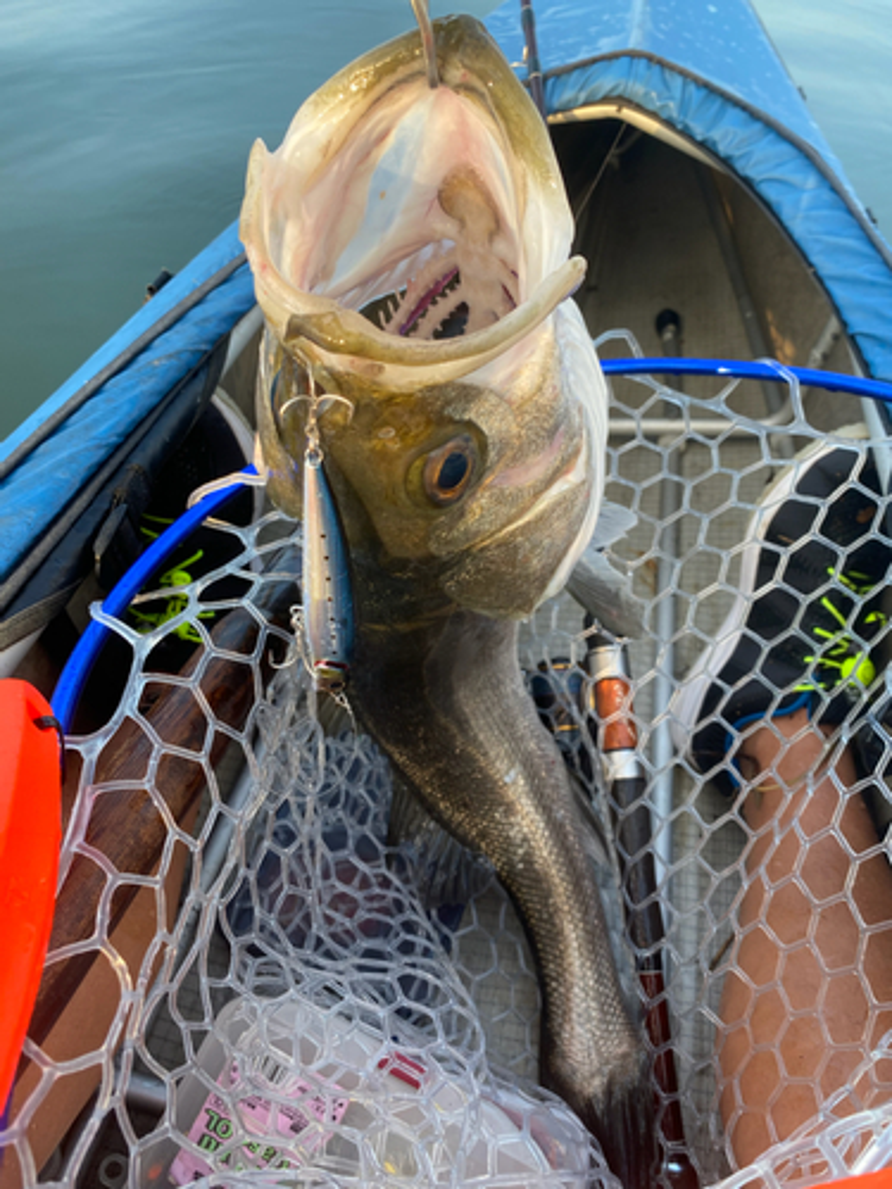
Could you tell me the width of the metal jig lure, in cm? Digits only.
=> 1.4
Work out how far the metal jig lure is from the camera's viewpoint. [cm] Digits only.
=> 26.2
Estimate the actual length of the metal jig lure. [cm] Digits only.
=> 10.5
